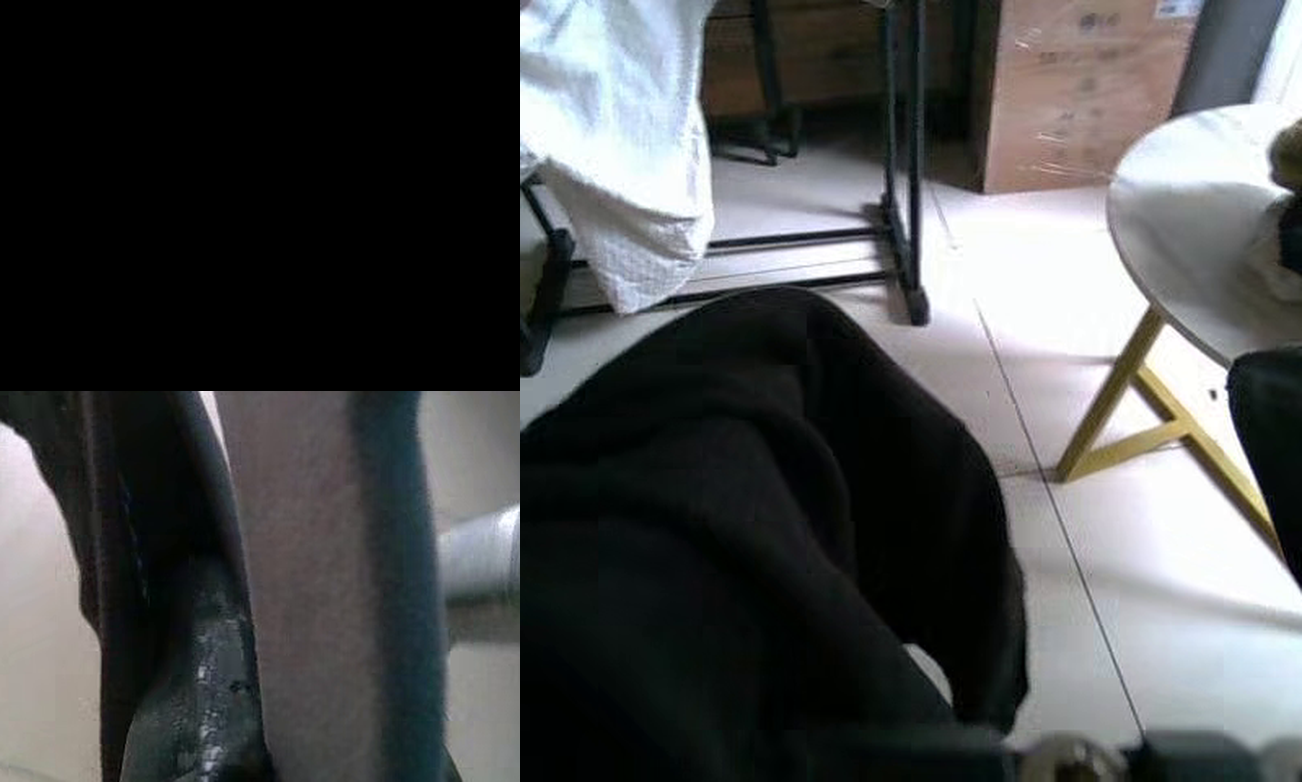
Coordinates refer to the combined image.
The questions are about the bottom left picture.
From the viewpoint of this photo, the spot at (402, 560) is 6.4 centimeters away.
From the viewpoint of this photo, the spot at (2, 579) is 82.6 centimeters away.
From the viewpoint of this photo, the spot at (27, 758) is 77.2 centimeters away.
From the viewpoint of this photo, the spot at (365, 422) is 6.5 centimeters away.
